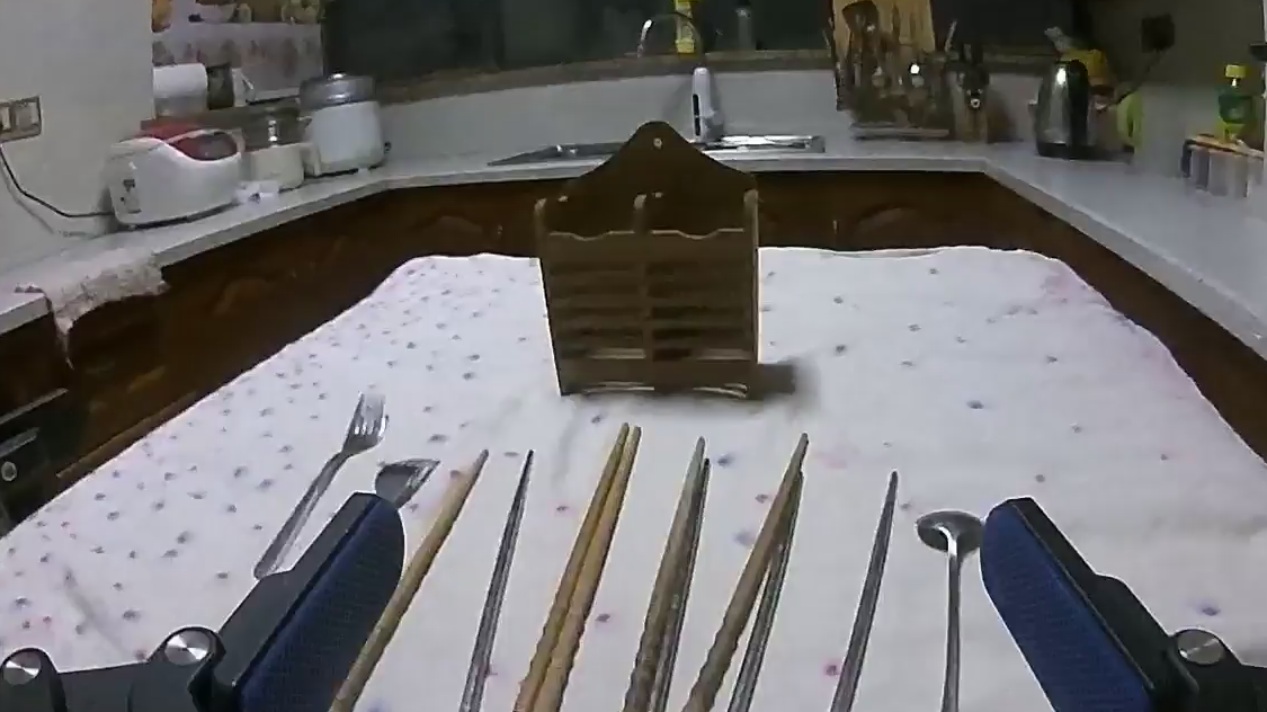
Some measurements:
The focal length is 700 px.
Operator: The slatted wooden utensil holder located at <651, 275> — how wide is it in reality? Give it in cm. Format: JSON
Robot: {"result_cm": 14.7}
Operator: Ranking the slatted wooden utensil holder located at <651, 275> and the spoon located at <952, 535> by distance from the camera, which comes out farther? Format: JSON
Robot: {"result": "slatted wooden utensil holder"}
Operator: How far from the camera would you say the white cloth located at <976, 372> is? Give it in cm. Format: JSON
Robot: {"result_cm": 48.1}
